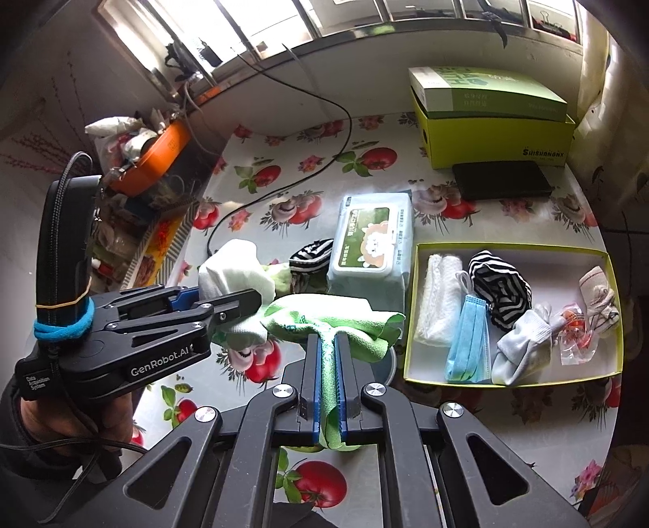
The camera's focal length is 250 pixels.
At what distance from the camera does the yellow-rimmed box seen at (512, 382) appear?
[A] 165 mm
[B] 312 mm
[A] 165 mm

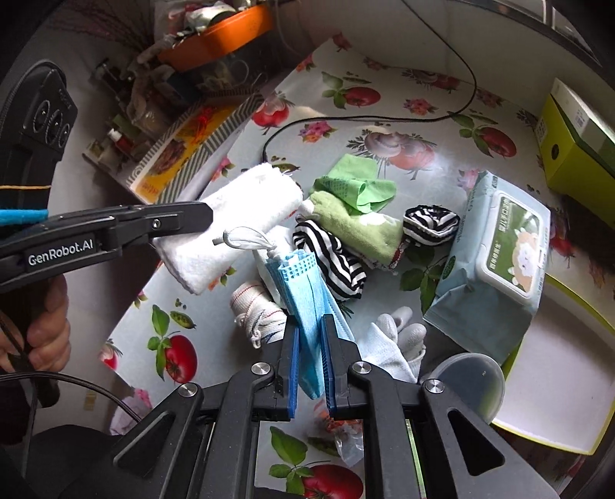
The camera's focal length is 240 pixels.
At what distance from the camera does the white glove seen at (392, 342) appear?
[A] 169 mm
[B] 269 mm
[A] 169 mm

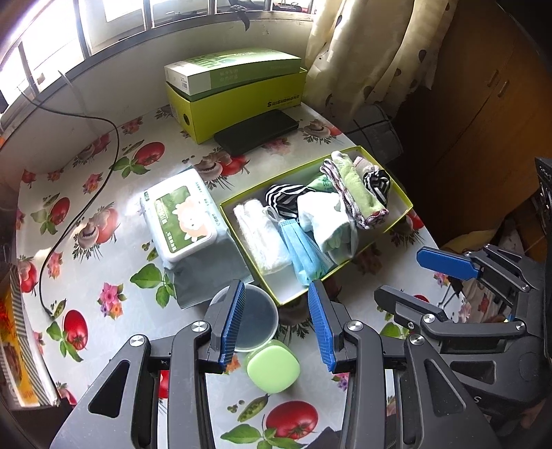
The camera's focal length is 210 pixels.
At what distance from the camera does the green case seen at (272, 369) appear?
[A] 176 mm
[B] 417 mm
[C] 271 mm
[A] 176 mm

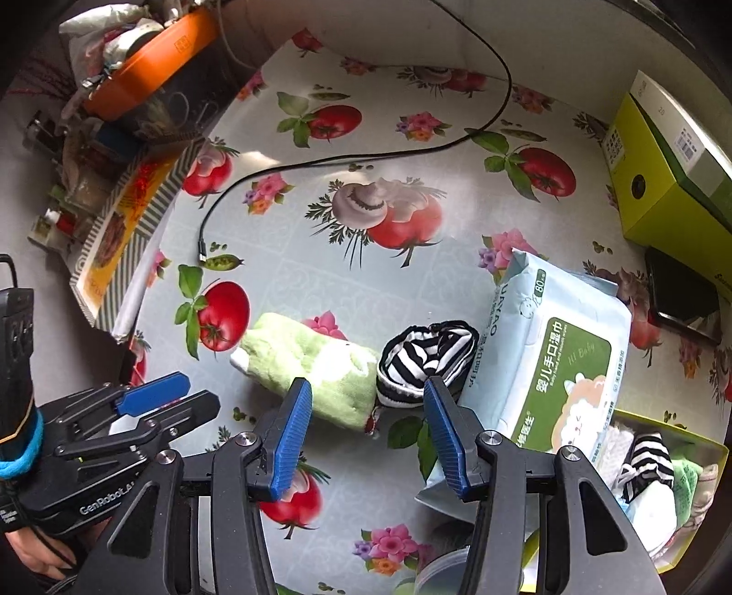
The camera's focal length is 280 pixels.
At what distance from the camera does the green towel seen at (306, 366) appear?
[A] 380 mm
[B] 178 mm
[B] 178 mm

